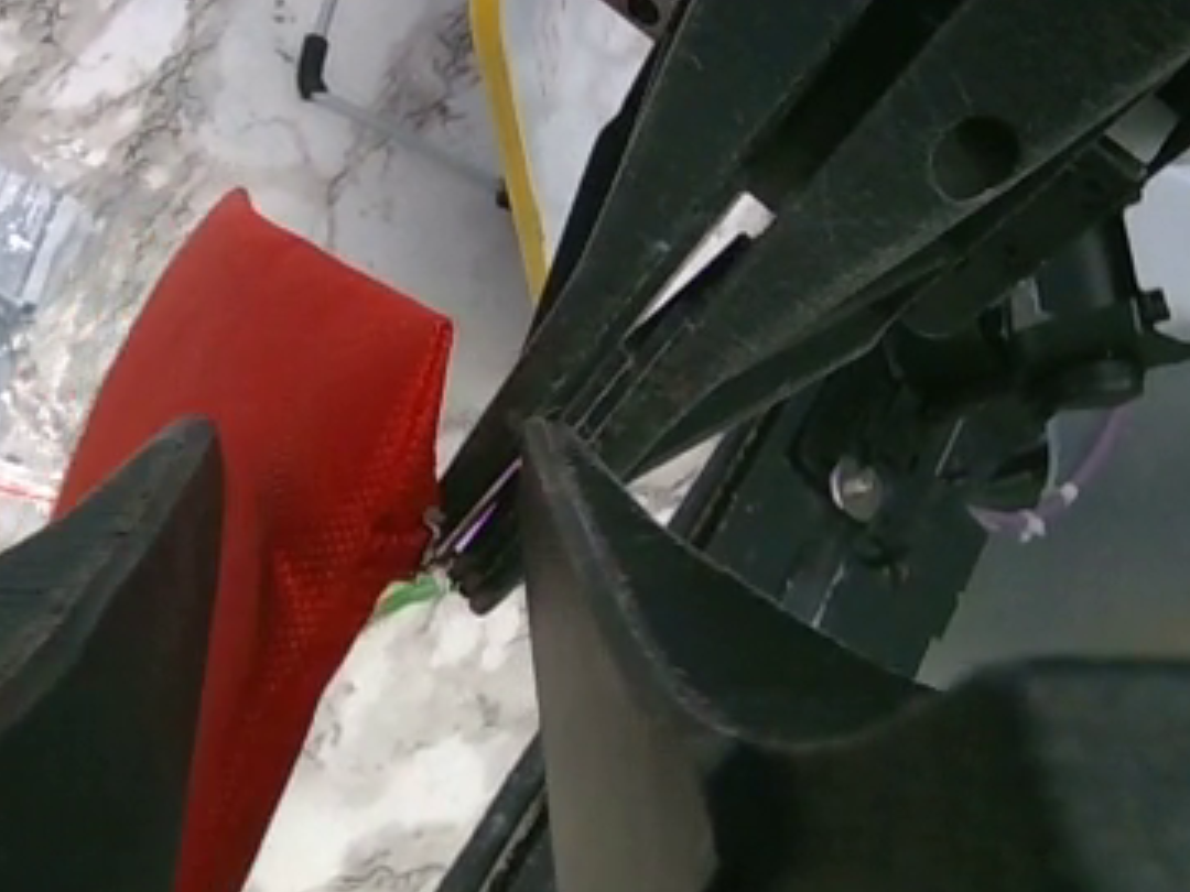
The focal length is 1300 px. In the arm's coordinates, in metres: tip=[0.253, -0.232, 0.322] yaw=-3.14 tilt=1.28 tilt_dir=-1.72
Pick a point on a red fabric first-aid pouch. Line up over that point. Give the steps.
Red fabric first-aid pouch: pixel (262, 335)
Going straight down, the gripper lands at: (372, 447)
Offset right in the image ≈ -0.008 m
Offset up in the image ≈ 0.018 m
Image right, in the arm's axes = (cos(yaw), sin(yaw)) = (cos(-3.14), sin(-3.14)) = (-1.000, -0.002)
Image up, in the arm's axes = (-sin(yaw), cos(yaw)) = (0.002, -1.000)
Move = offset right · image right + offset up · image up = -0.008 · (-1.000, -0.002) + 0.018 · (0.002, -1.000) = (0.008, -0.018) m
Target = tip + move = (0.253, -0.232) + (0.008, -0.018) = (0.261, -0.250) m
Distance to move = √(0.008² + (-0.018)²) = 0.01970 m
Lined up before moving (within 0.02 m)? 0.01970 < 0.02, so yes
